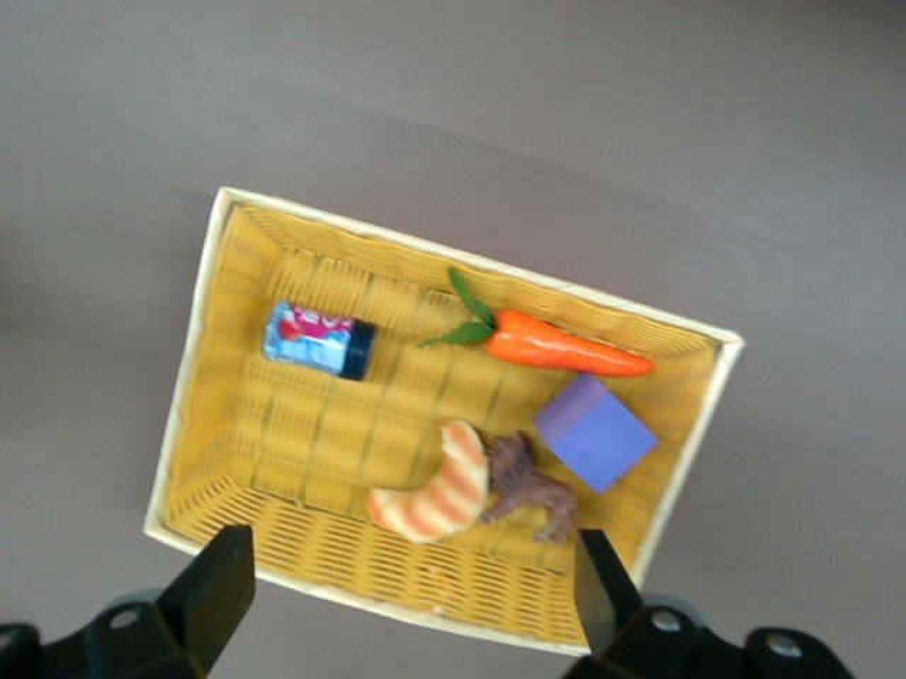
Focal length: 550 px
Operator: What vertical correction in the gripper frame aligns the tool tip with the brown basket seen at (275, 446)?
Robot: Down: 6.6 cm
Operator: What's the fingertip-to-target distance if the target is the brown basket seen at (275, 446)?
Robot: 34.1 cm
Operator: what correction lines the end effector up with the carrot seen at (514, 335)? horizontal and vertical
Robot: Right: 5.8 cm; up: 3.4 cm
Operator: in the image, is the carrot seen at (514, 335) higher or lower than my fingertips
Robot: Higher
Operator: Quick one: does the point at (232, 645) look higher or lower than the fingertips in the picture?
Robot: Lower
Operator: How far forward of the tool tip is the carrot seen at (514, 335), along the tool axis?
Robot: 26.6 cm
